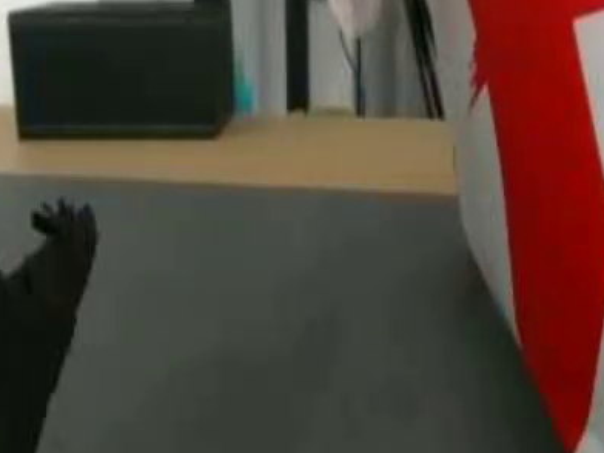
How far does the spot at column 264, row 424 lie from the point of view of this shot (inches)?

About 12.6 in

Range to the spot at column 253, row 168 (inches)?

About 25.7 in

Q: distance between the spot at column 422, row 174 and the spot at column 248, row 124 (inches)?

About 9.5 in

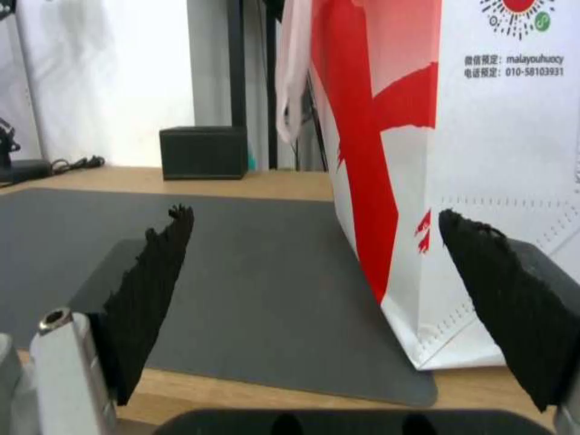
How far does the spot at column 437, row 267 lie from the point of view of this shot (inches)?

About 7.9 in

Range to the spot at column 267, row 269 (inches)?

About 14.1 in

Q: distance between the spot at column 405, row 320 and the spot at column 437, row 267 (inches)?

About 1.5 in

